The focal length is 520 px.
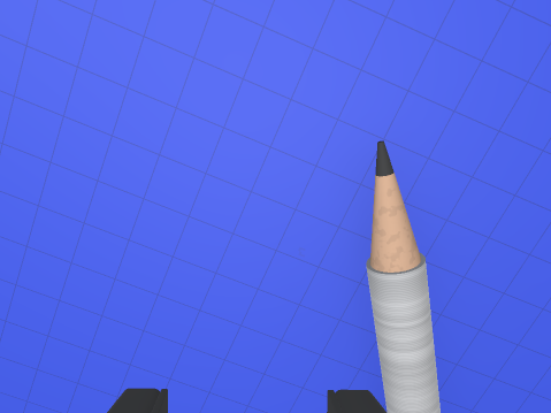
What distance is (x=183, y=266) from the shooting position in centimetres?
15.4

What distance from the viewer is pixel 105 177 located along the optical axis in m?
0.145

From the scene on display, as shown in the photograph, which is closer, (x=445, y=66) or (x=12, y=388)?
(x=445, y=66)

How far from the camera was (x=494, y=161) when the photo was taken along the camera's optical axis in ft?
0.486

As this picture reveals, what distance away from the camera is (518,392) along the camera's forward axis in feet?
0.566

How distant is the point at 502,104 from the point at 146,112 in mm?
95

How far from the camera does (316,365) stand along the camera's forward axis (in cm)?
16.7

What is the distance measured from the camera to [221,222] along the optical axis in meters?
0.150

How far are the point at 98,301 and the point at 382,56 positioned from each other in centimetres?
10.9

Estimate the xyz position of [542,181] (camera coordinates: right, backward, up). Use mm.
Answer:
(75, -151, 7)

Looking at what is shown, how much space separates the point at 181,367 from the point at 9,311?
0.187ft

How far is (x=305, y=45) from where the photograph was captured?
0.137m

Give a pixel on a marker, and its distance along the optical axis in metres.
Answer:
(403,316), 0.144 metres

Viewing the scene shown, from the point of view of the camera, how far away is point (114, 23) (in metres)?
0.133

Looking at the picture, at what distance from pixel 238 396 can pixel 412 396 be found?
0.056m

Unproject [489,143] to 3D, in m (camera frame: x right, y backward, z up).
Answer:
(0.058, -0.147, 0.017)
